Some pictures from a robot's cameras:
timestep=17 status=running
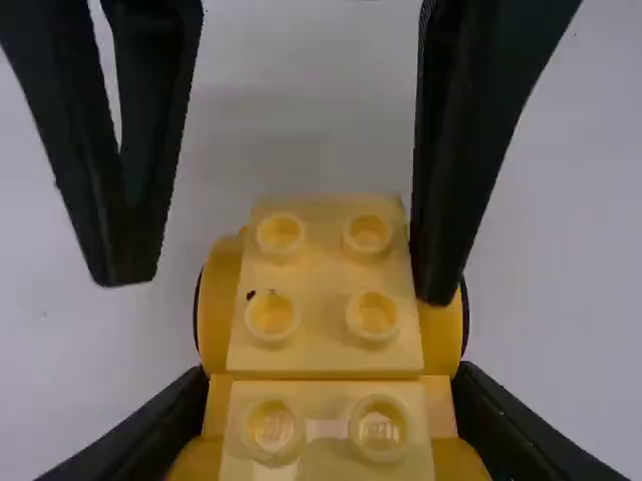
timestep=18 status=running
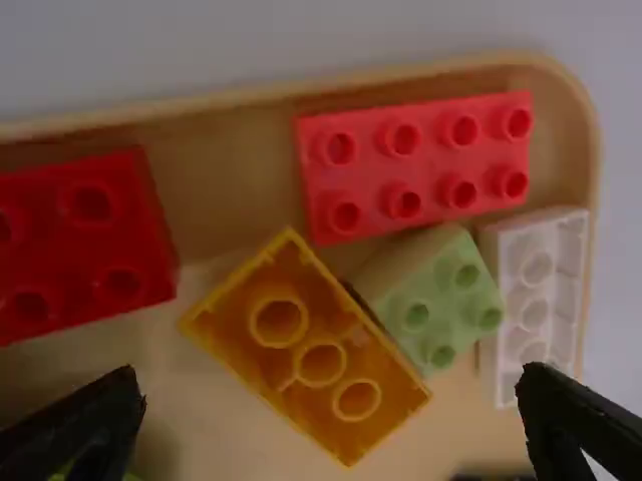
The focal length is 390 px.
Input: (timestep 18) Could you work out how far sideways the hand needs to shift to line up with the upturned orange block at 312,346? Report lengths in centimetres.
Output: Left: 0.5 cm
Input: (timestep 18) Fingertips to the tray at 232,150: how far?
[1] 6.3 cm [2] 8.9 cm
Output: 1
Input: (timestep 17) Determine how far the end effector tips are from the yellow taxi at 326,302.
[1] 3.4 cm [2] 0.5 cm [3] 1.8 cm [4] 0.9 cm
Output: 1
